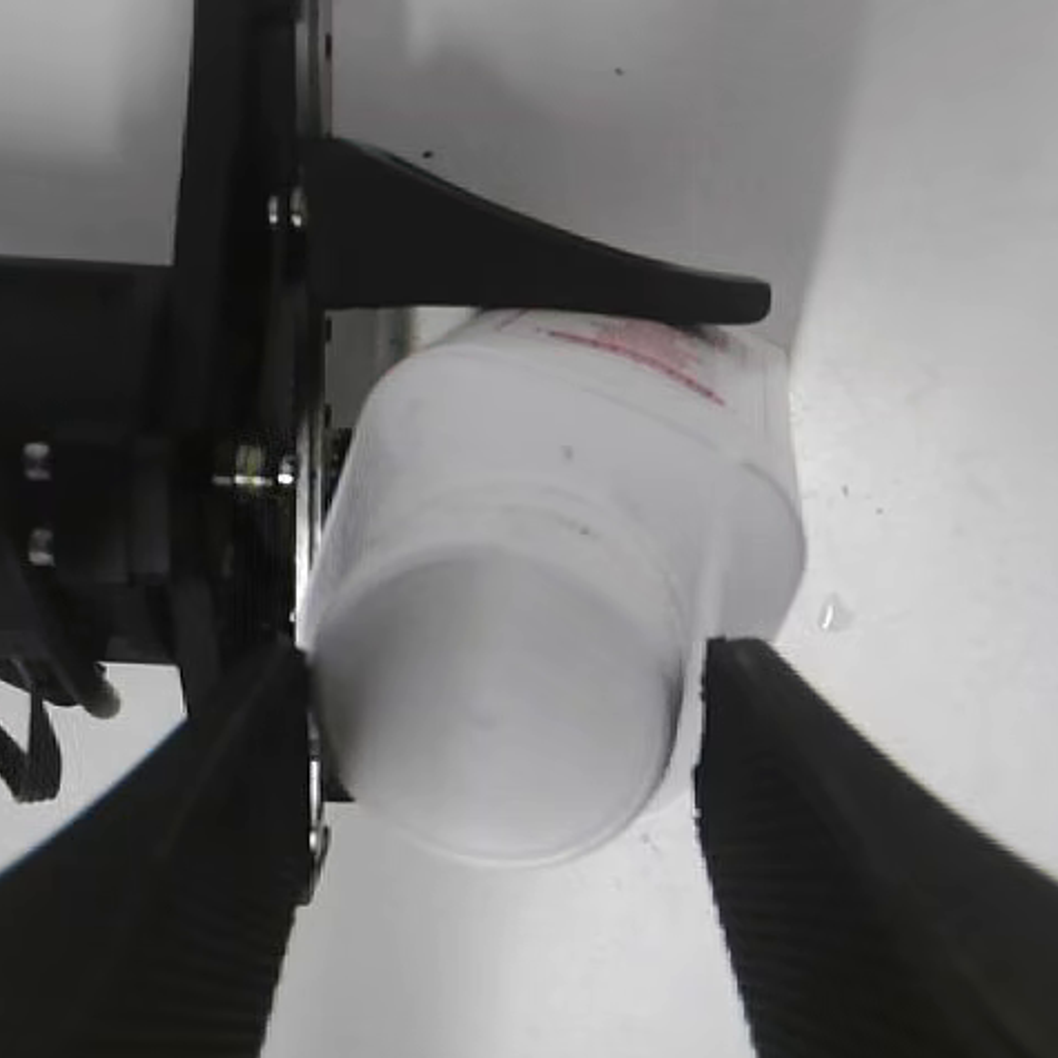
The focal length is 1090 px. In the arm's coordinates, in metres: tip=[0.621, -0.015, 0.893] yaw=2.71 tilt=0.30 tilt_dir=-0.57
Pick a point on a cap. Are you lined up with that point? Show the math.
Cap: pixel (493, 691)
Going straight down, the gripper lands at: (509, 722)
Error right in the picture ≈ 0.002 m
Error up in the picture ≈ 0.011 m
Picture right, in the arm's axes = (cos(yaw), sin(yaw)) = (cos(2.71), sin(2.71)) = (-0.908, 0.418)
Picture up, in the arm's axes = (-sin(yaw), cos(yaw)) = (-0.418, -0.908)
Move = error right × picture right + error up × picture up = 0.002 × (-0.908, 0.418) + 0.011 × (-0.418, -0.908) = (-0.006, -0.009) m
Goal = tip + move = (0.621, -0.015) + (-0.006, -0.009) = (0.615, -0.024) m
Length of the move = √((-0.006)² + (-0.009)²) = 0.011 m
Lined up (within 0.02 m)? 0.011 < 0.02, so yes
